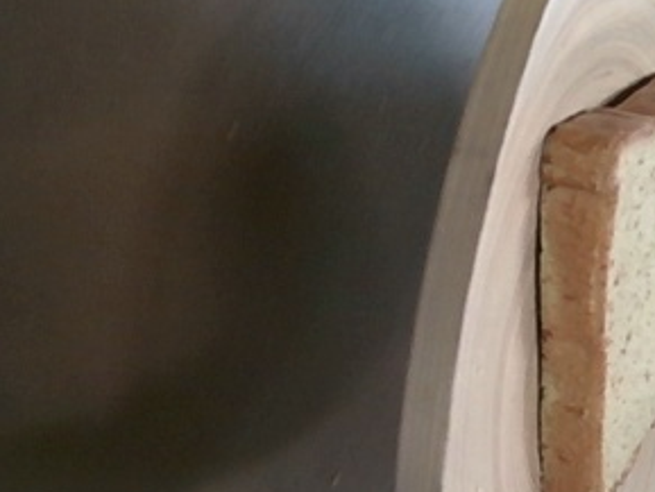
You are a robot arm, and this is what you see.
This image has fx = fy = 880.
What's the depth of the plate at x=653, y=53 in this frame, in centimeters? 23.3 centimeters, roughly.
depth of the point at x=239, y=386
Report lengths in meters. Around 0.238 meters.
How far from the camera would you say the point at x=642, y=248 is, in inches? 7.9 inches.
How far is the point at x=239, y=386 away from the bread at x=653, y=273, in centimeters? approx 11.2 centimeters
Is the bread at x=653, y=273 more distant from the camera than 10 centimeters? yes
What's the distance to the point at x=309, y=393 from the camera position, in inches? Its depth is about 10.4 inches.
